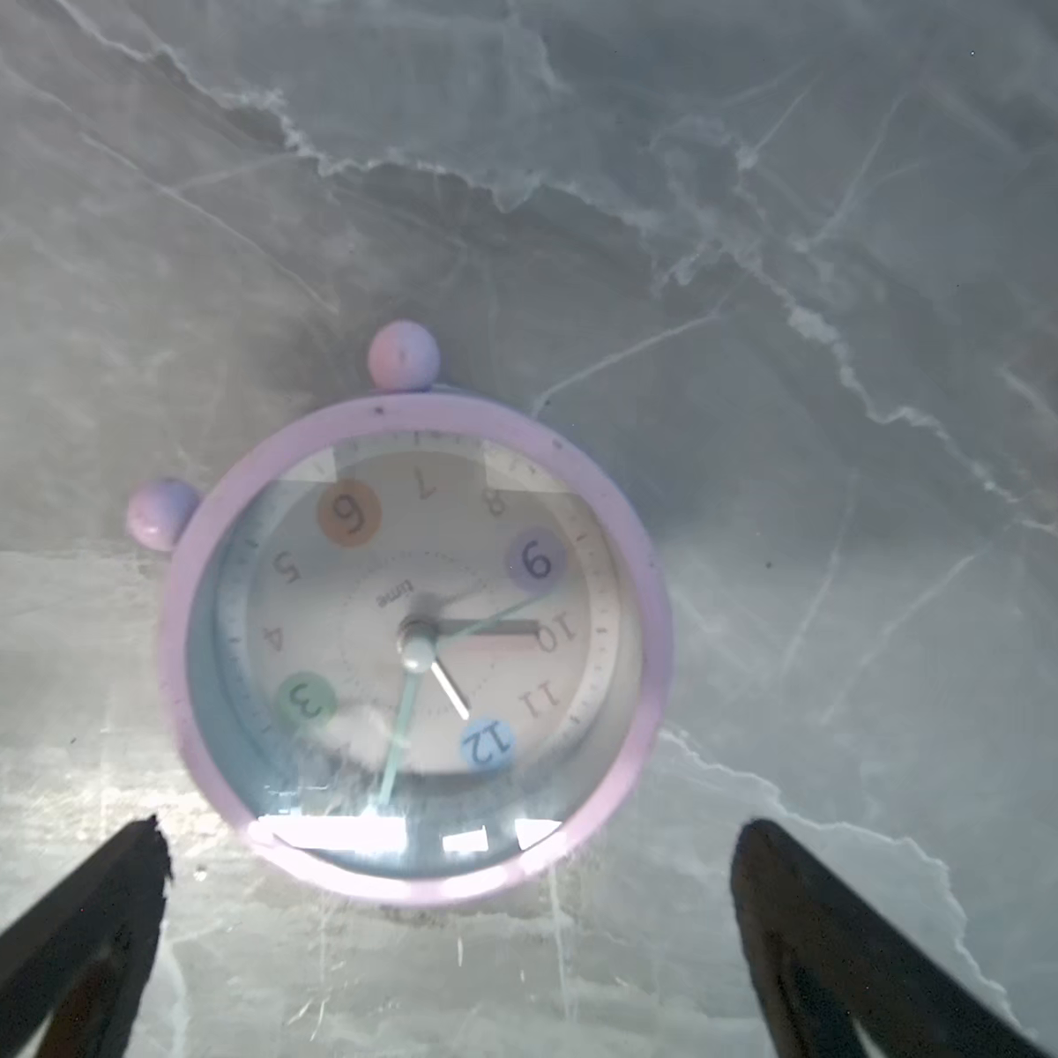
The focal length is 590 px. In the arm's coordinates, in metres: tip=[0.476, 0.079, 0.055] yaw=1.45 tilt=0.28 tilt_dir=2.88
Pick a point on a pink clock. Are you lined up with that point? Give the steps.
Pink clock: at (417, 644)
Spot straight below the gripper: (450, 789)
Offset right in the image ≈ -0.006 m
Offset up in the image ≈ 0.027 m
Image right, in the arm's axes = (cos(yaw), sin(yaw)) = (cos(1.45), sin(1.45)) = (0.121, 0.993)
Image up, in the arm's axes = (-sin(yaw), cos(yaw)) = (-0.993, 0.121)
Move = offset right × image right + offset up × image up = -0.006 × (0.121, 0.993) + 0.027 × (-0.993, 0.121) = (-0.028, -0.003) m
Target = tip + move = (0.476, 0.079) + (-0.028, -0.003) = (0.448, 0.076) m
Length of the move = √((-0.028)² + (-0.003)²) = 0.028 m
Lined up (within 0.02 m)? 0.028 ≥ 0.02, so no
